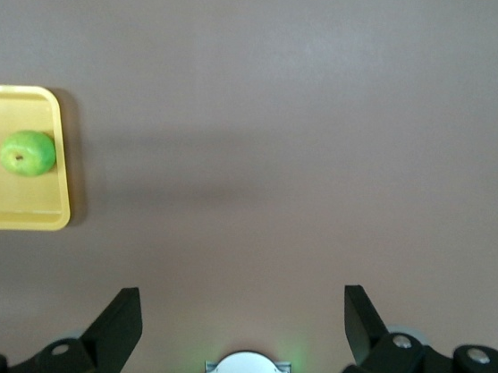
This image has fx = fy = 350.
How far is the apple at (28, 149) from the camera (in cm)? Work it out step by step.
True size ≈ 8.0 cm
Opposite edges: (28, 131), (28, 176)
Size in the image = 176 - 131 = 45 px
Distance = focal length × true size / size in the image = 350 × 8.0 / 45 = 62.2 cm
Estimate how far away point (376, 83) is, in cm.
61.5
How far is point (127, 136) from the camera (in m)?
0.64
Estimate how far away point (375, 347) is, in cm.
10.7
